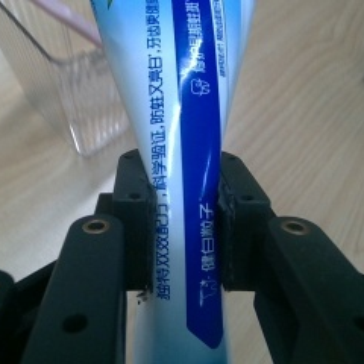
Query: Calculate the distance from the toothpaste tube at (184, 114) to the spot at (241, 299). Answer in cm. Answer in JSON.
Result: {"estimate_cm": 17.2}
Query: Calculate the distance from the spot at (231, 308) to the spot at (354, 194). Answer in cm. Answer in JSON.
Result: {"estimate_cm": 13.8}
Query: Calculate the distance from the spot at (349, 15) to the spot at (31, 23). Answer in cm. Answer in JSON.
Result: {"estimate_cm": 32.0}
